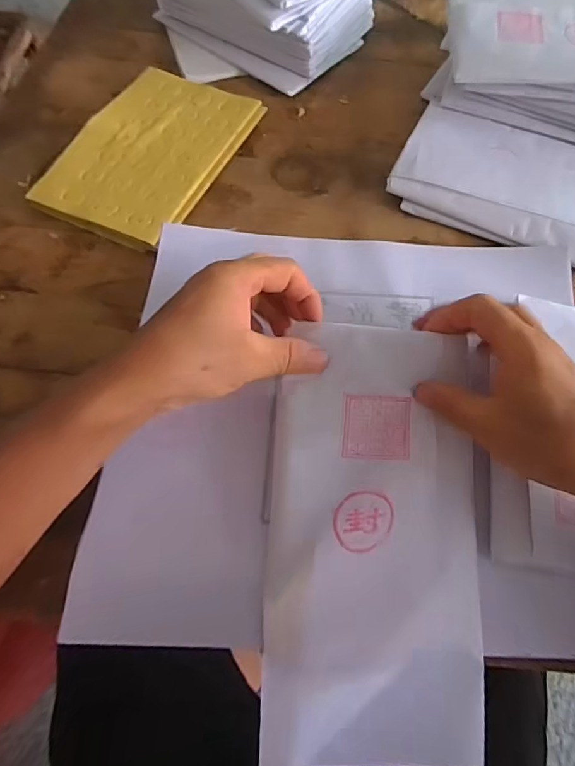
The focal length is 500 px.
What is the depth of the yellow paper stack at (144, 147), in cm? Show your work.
Endpoints: (25, 197), (265, 107)
Actual span ≈ 23.6 cm
Apparent span = √((265 − 25)² + (197 − 107)²) = 256 px
Distance from the camera = focal length × actual span / apparent span = 500 × 23.6 / 256 = 46.1 cm
